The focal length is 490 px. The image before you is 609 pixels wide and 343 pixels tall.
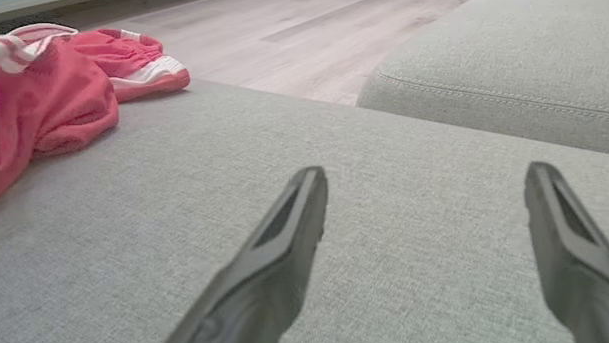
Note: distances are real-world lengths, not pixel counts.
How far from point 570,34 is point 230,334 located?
0.558m

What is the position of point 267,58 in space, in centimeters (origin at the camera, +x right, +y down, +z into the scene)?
(-12.3, -38.8, 173.9)

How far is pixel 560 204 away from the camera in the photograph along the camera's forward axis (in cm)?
8.6

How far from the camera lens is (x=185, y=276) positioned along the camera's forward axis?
0.220m

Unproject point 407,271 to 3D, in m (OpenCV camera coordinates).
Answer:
(0.041, 0.041, 0.198)

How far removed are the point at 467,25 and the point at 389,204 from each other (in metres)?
0.439

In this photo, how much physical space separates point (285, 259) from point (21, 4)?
230.7 centimetres

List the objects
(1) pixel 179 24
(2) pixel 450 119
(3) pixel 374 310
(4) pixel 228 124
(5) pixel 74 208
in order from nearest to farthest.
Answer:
(3) pixel 374 310
(5) pixel 74 208
(4) pixel 228 124
(2) pixel 450 119
(1) pixel 179 24

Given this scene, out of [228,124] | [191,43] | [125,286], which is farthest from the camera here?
[191,43]

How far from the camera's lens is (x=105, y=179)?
0.308 meters

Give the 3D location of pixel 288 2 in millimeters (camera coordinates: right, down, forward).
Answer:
(-79, -851, 2511)

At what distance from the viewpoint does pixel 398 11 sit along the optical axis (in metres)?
2.171

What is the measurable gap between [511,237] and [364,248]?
6.5 centimetres

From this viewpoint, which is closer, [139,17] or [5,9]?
[5,9]

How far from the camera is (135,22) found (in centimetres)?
230.9

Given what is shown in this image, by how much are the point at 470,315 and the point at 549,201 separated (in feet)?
0.327

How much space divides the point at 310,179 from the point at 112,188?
0.218 metres

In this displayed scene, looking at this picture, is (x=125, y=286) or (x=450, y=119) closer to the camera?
(x=125, y=286)

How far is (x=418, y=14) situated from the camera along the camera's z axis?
2112 mm

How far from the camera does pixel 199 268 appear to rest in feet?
0.730

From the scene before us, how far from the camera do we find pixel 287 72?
5.223 feet

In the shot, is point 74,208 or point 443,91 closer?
point 74,208

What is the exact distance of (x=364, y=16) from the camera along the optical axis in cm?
214.5
